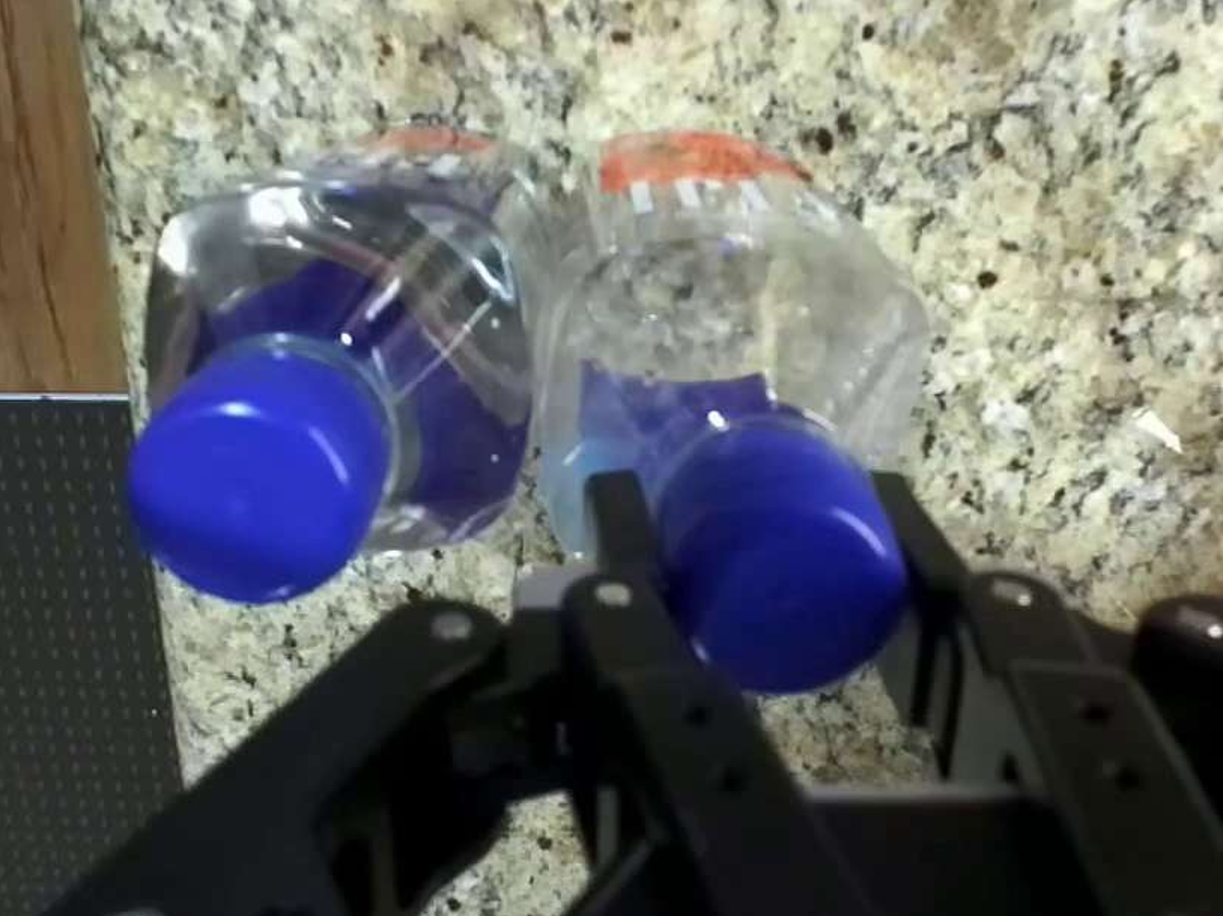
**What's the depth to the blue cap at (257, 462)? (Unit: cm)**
13.2

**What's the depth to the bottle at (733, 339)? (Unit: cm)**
16.4

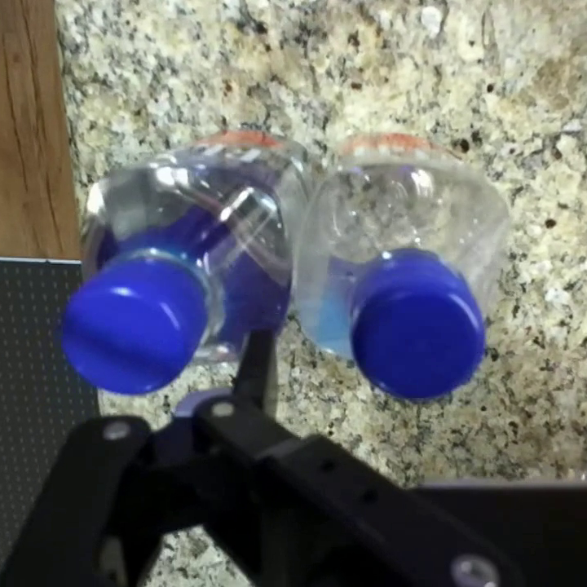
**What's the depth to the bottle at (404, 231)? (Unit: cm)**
16.3

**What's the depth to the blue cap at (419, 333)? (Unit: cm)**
12.9

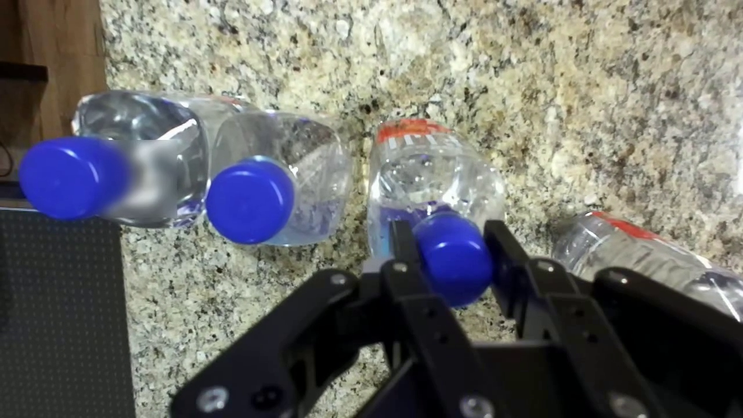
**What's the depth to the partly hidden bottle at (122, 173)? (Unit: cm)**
16.1

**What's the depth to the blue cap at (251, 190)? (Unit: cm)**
14.8

